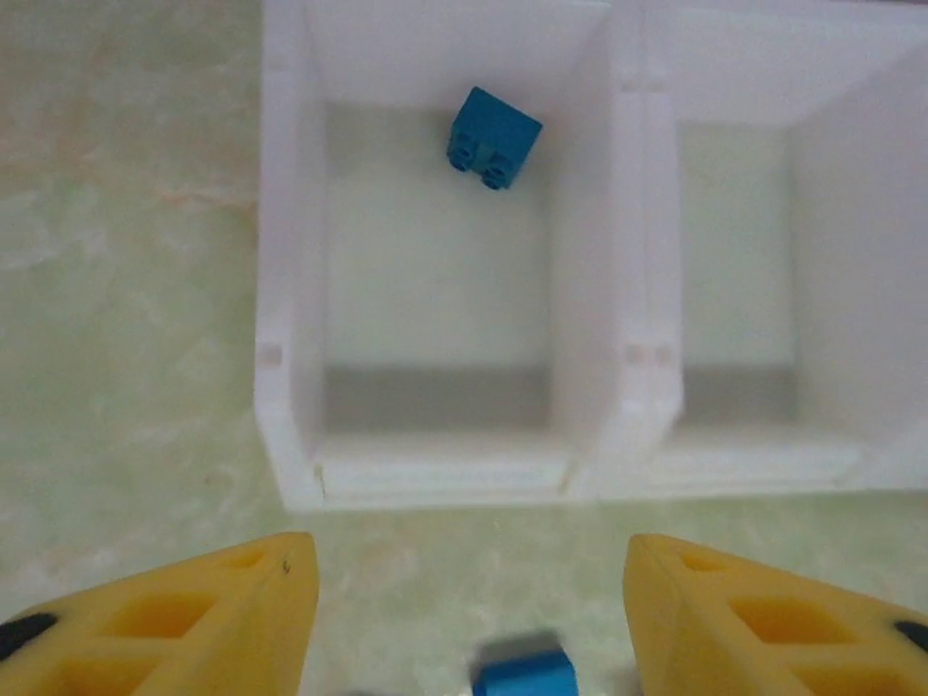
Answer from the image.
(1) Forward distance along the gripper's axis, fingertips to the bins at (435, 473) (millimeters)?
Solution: 89
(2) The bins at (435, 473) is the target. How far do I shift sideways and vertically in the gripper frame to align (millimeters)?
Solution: 13 left, 68 down
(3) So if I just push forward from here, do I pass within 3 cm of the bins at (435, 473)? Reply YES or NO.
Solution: NO
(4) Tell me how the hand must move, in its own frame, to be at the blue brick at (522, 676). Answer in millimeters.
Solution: 22 right, 161 down, 70 forward
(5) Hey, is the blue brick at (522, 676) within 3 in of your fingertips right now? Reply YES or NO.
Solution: NO
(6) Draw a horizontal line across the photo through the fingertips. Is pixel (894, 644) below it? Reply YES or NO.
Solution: YES
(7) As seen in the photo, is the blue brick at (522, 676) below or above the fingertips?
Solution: below
